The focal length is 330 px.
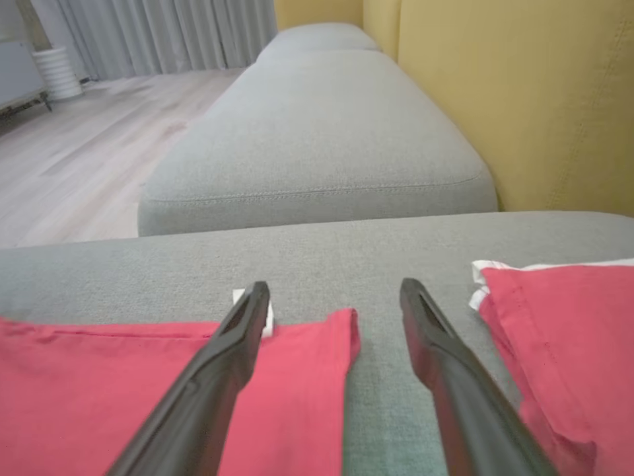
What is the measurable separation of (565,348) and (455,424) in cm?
12.4

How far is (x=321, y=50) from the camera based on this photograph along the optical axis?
1243mm

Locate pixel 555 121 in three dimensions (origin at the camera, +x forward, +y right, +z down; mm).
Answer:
(395, 294, -144)

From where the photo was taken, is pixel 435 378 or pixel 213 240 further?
pixel 213 240

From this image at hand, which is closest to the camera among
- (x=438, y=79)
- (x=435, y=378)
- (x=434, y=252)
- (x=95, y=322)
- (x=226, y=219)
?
(x=435, y=378)

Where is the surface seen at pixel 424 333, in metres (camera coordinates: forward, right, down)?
(0.084, 0.029, 0.026)

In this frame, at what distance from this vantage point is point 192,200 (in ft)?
1.553

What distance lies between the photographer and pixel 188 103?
227.6 centimetres

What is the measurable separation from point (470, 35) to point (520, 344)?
66.1 cm

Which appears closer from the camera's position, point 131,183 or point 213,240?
point 213,240

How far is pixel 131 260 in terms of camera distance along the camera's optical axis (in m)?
0.294

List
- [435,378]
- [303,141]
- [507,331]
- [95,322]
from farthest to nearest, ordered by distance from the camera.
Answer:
[303,141], [95,322], [507,331], [435,378]

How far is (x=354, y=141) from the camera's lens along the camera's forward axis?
0.521 m

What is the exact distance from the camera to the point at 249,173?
485mm

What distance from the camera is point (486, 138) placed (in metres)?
0.543

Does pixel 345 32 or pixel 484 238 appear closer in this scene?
pixel 484 238

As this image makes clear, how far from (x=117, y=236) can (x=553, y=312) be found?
113.9 cm

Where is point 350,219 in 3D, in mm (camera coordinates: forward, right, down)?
(460, 47, -26)

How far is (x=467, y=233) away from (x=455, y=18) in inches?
24.63

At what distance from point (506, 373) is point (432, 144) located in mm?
413

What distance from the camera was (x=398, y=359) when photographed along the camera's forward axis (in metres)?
0.182

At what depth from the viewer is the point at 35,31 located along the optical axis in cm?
253.7

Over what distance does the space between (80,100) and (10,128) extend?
60.8cm
